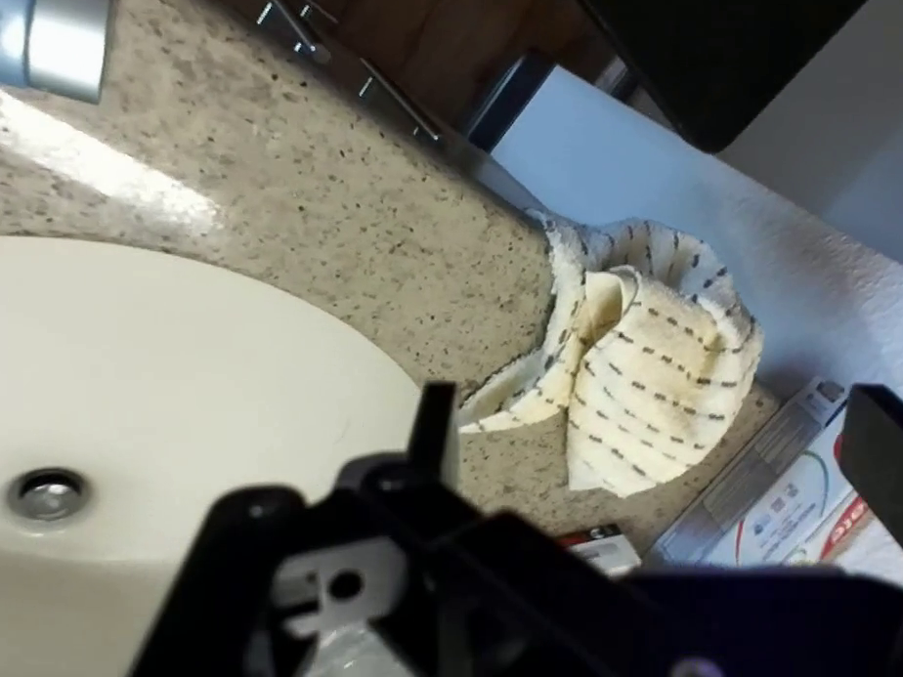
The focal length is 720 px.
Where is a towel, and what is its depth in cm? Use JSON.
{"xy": [645, 360], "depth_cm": 42.4}
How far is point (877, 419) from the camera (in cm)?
14.3
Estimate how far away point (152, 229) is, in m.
0.33
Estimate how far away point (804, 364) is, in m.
0.66
